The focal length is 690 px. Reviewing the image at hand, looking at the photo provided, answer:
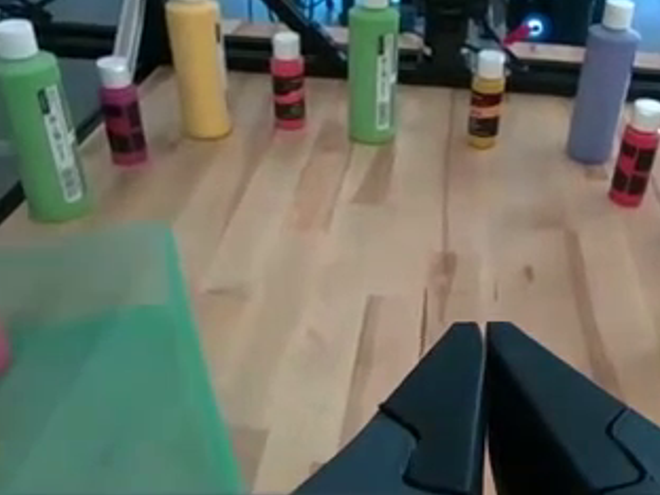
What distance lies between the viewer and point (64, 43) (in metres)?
0.95

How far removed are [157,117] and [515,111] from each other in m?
0.41

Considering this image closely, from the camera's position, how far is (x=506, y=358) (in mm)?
89

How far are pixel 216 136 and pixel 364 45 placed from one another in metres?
0.19

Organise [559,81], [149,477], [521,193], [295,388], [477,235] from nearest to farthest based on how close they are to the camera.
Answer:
[149,477]
[295,388]
[477,235]
[521,193]
[559,81]

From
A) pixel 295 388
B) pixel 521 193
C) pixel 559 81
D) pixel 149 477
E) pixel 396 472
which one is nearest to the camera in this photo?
pixel 396 472

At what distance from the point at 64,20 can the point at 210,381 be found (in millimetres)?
711

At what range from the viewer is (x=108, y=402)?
18.05 inches

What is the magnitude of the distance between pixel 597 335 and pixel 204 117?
45.0 cm

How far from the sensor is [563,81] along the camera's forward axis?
32.71 inches

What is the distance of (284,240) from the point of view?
59.7cm

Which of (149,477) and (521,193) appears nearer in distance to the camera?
(149,477)

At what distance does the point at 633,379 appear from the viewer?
0.45 metres

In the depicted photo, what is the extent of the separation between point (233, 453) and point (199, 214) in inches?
10.39

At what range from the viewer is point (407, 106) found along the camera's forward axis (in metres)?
0.81

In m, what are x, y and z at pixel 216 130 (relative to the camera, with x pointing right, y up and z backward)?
(-0.114, 0.122, -0.742)

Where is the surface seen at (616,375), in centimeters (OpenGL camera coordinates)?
(19.9, -8.9, -45.7)

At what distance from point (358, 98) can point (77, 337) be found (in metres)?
0.36

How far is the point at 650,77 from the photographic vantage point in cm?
84.1

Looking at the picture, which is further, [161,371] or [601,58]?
[601,58]

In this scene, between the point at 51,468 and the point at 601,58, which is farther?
the point at 601,58

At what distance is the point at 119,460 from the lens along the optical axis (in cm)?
42.3

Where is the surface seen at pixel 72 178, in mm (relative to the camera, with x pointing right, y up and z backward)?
(-212, 58, -614)
